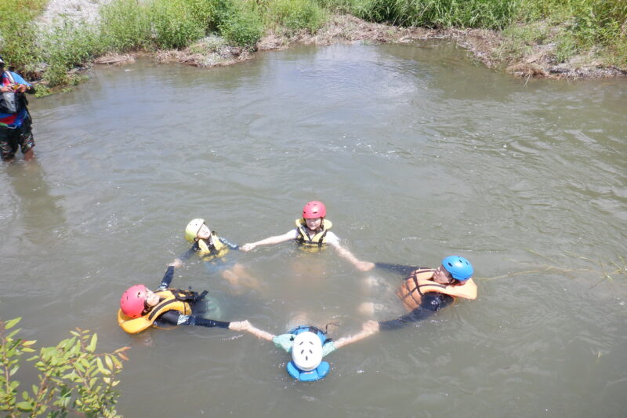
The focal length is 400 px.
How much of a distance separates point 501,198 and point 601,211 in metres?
1.52

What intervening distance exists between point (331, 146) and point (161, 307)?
5.54 meters

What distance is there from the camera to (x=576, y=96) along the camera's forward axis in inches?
435

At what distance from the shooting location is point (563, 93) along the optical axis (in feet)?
37.1

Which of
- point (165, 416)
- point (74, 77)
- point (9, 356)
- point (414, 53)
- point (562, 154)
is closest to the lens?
point (9, 356)

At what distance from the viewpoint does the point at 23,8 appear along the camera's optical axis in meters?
14.8

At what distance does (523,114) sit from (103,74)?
45.8ft

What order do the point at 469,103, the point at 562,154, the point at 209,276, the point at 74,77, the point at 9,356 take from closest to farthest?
the point at 9,356, the point at 209,276, the point at 562,154, the point at 469,103, the point at 74,77

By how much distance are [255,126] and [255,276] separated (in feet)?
17.4

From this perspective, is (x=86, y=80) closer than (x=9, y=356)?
No

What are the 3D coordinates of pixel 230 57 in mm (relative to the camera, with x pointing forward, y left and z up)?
(15602, 3266, 5919)

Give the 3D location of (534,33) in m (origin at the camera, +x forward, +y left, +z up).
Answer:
(14.55, -8.08, 6.41)

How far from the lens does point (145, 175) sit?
27.0 ft

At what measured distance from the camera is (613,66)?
40.5 feet

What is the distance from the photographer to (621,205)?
6.73 m

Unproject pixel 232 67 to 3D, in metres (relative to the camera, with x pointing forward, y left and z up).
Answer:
(14.95, 3.04, 5.32)

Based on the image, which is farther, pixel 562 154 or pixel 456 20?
pixel 456 20

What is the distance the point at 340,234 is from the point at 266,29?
1445 cm

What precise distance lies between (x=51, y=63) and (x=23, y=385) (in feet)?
40.9

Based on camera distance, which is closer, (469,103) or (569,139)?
(569,139)

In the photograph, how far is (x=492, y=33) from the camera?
16.9 metres

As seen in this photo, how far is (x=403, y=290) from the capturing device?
207 inches

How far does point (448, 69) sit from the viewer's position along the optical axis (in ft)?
45.6
